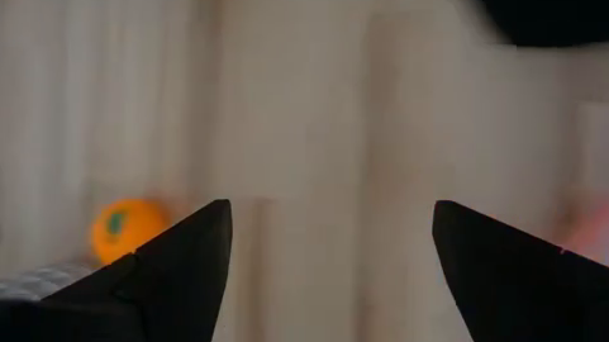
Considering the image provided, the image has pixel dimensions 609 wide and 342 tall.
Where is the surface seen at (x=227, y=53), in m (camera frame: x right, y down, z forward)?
(-0.057, -0.087, 0.300)

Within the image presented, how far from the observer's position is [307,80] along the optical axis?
0.952ft

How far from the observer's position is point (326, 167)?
0.950 ft

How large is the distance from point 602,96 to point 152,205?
12.36 inches

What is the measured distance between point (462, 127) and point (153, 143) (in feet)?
0.736

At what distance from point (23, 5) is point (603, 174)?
45.2 cm

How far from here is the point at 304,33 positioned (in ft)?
0.950

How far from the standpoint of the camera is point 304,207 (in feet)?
0.960

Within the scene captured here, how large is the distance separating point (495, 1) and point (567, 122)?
0.089 m

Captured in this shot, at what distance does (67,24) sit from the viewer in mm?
323

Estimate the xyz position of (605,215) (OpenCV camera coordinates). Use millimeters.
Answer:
(189, 28, 259)

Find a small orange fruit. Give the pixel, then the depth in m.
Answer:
(125, 229), 0.290 m

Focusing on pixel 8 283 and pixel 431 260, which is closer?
pixel 431 260

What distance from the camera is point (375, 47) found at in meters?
0.281

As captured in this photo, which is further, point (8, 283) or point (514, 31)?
point (8, 283)

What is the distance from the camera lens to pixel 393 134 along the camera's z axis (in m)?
0.281

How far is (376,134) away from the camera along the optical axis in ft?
0.928
